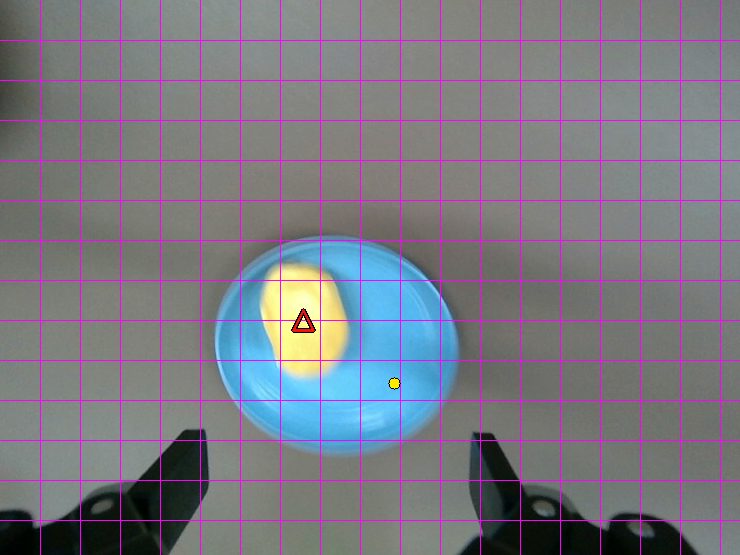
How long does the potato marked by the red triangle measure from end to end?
About 85 mm
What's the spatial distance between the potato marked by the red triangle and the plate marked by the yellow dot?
About 118 mm
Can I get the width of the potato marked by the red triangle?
About 59 mm
